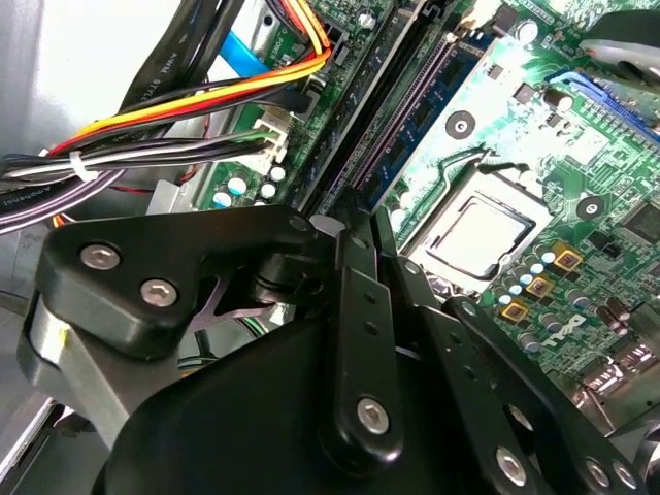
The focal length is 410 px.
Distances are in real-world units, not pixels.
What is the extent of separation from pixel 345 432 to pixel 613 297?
207mm

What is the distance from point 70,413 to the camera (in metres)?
0.172

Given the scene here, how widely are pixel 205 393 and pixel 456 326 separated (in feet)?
0.212

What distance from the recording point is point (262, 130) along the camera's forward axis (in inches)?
5.56

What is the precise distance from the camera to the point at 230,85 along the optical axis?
0.113m

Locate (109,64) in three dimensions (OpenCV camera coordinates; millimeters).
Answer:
(-93, -77, 172)

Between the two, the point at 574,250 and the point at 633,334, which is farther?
the point at 633,334

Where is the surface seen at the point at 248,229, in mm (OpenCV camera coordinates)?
(-21, -4, 105)

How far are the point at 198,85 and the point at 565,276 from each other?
18.9 centimetres

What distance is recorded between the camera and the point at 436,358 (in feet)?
0.292

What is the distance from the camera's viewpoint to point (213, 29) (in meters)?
0.104

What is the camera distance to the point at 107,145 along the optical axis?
117 millimetres

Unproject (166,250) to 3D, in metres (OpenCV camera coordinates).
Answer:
(-0.034, 0.001, 0.084)

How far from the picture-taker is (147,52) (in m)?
0.168

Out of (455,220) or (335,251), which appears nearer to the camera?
(335,251)

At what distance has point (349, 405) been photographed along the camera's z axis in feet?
0.216

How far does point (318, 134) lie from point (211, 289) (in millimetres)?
87

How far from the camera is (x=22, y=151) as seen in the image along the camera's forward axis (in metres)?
0.193

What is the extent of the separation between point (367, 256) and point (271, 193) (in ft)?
0.201

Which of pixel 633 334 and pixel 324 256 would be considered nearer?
pixel 324 256

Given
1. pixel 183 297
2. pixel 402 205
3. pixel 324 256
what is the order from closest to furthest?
pixel 183 297
pixel 324 256
pixel 402 205

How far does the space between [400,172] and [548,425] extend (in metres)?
0.106

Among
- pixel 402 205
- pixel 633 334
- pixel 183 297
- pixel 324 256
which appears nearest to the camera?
pixel 183 297
